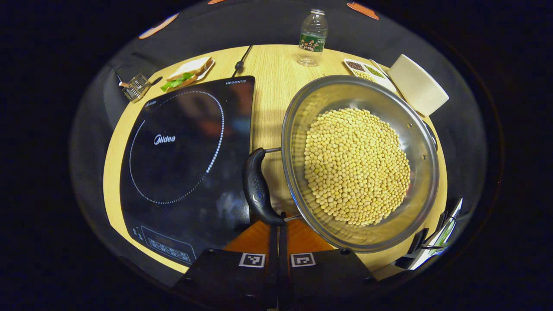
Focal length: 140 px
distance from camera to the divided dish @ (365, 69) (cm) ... 26.9
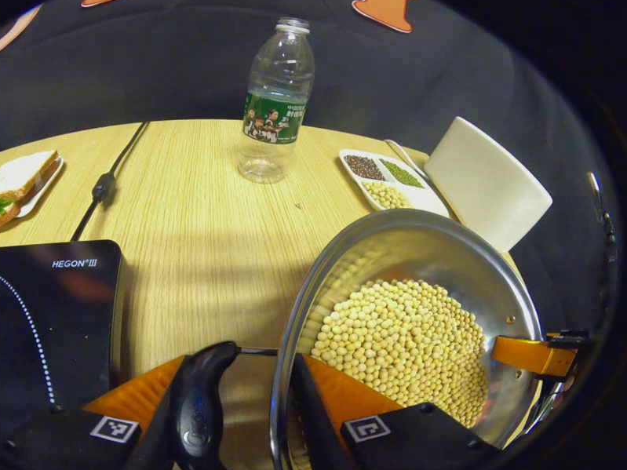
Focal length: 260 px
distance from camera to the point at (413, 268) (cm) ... 22.1
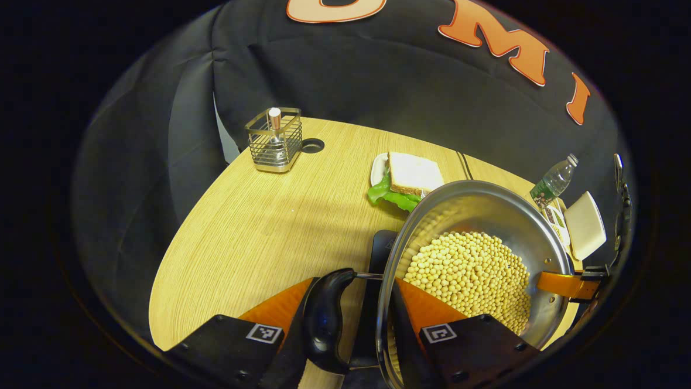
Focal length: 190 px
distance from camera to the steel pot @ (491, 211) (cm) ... 18.3
